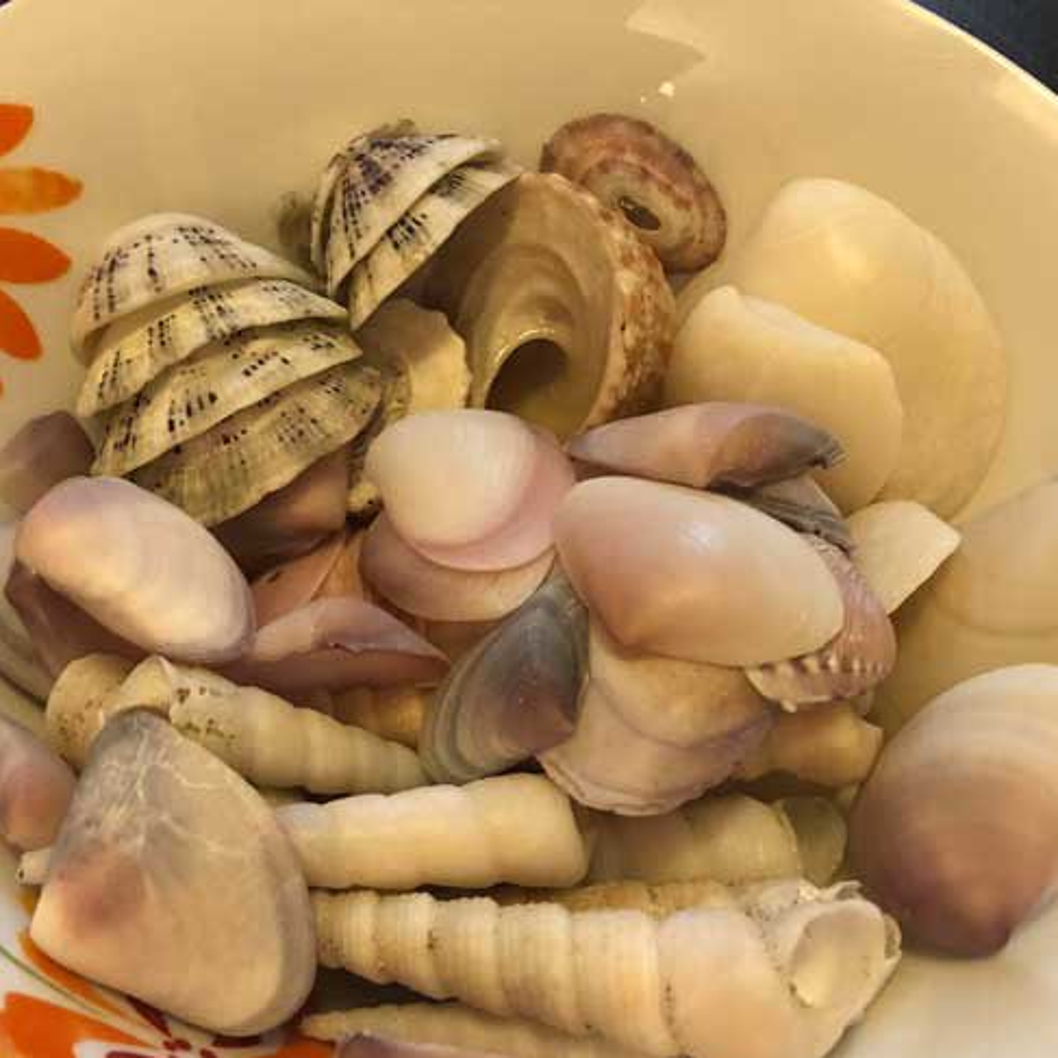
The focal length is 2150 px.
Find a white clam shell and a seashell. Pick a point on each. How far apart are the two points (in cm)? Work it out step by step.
White clam shell: pixel (893, 318), depth ≈ 27.3 cm
Seashell: pixel (498, 1043), depth ≈ 23.6 cm
Offset across the image ≈ 9.9 cm
Depth offset = 27.3 − 23.6 = 3.7 cm
Straight-line distance = √(offset across the image² + depth offset²) = √(9.9² + 3.7²) = 10.6 cm
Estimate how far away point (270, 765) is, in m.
0.242
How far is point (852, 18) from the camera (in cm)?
28.4
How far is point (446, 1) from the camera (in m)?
0.285
